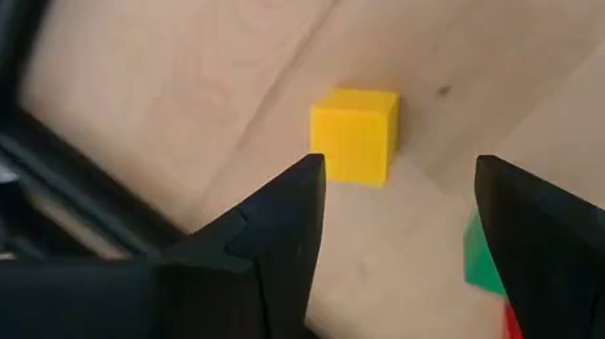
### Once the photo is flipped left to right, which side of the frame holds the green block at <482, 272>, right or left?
left

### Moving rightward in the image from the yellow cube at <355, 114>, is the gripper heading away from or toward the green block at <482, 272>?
toward

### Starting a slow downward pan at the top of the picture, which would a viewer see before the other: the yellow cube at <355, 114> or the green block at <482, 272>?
the yellow cube

